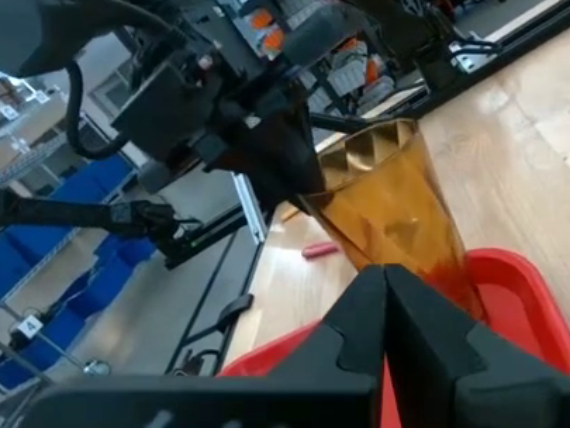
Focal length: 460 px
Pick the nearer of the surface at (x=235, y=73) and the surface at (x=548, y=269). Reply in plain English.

Comparing the surface at (x=235, y=73) and the surface at (x=548, y=269), the smaller distance from the camera belongs to the surface at (x=235, y=73).

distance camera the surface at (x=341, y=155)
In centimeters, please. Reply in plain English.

The surface at (x=341, y=155) lies at roughly 29.9 cm from the camera.

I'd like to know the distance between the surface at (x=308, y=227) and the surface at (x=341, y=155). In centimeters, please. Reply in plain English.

The segment joining the surface at (x=308, y=227) and the surface at (x=341, y=155) has a length of 38.1 cm.

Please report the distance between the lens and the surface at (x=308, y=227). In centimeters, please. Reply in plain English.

The surface at (x=308, y=227) lies at roughly 67.5 cm from the camera.

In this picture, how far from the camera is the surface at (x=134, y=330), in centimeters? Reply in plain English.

From where the picture was taken, the surface at (x=134, y=330) is about 371.9 cm away.

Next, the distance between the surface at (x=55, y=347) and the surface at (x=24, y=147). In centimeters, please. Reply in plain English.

A straight line from the surface at (x=55, y=347) to the surface at (x=24, y=147) would be 206.2 cm long.

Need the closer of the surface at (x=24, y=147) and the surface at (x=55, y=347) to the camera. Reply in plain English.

When the surface at (x=24, y=147) and the surface at (x=55, y=347) are compared by distance to the camera, the closer is the surface at (x=55, y=347).

